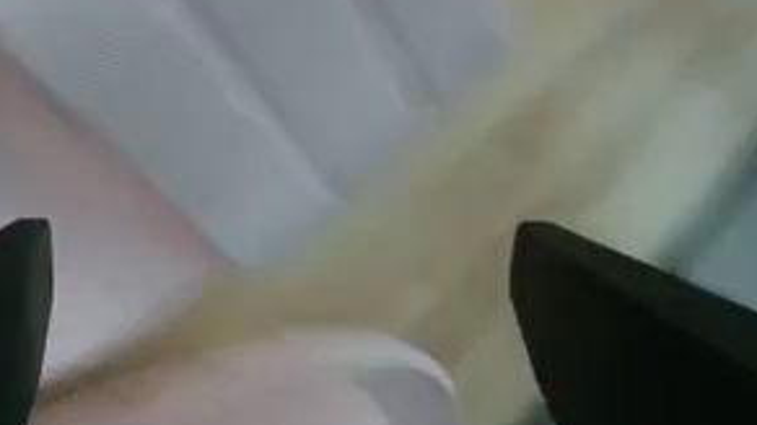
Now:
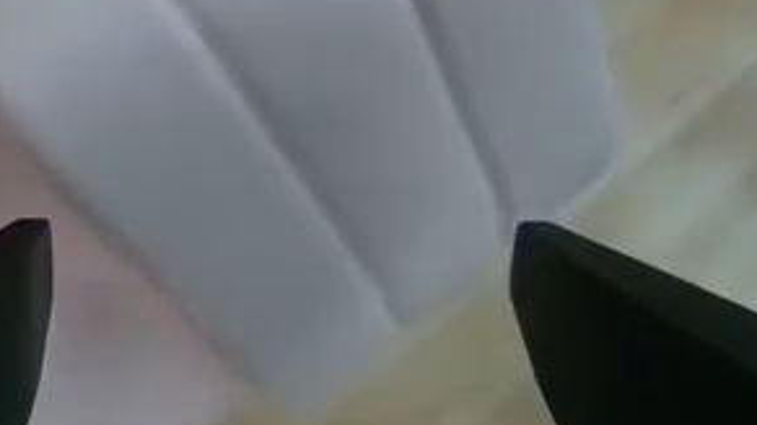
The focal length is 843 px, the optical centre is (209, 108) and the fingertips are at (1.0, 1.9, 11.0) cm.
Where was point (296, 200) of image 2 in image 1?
[239, 91]
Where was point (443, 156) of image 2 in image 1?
[365, 47]
